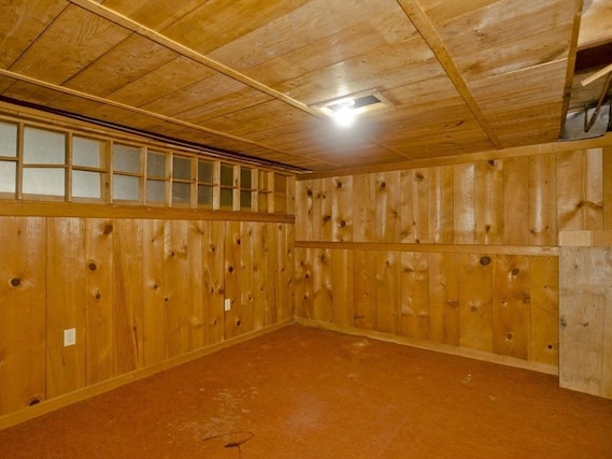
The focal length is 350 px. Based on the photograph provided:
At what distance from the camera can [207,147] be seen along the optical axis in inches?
120

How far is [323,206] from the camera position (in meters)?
4.09

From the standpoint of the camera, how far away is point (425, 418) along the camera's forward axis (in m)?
2.13

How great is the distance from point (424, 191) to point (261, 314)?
2.14 metres

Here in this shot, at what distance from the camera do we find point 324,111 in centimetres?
209

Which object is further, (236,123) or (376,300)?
(376,300)

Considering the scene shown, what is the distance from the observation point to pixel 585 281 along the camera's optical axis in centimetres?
251

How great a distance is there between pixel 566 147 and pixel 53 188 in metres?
3.79

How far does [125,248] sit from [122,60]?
5.05 feet

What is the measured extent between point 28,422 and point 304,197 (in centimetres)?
314

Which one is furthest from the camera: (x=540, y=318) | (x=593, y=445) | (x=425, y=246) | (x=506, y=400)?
(x=425, y=246)

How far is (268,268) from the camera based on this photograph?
3900 millimetres

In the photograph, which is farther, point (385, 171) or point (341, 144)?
point (385, 171)

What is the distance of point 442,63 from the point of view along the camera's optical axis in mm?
1495

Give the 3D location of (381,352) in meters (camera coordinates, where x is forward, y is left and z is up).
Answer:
(3.28, -0.71, -1.16)

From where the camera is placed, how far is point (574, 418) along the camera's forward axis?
6.97 ft

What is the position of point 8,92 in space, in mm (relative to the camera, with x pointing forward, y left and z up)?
(1837, 1601, 733)

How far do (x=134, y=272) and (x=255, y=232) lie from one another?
4.42 feet

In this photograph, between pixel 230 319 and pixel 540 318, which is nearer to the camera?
pixel 540 318

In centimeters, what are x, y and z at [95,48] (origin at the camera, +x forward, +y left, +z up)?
(136, 84, 72)

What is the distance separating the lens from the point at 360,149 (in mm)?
3048

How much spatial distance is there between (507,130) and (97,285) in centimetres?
311

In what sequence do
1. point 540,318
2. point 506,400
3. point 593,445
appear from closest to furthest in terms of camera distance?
point 593,445
point 506,400
point 540,318
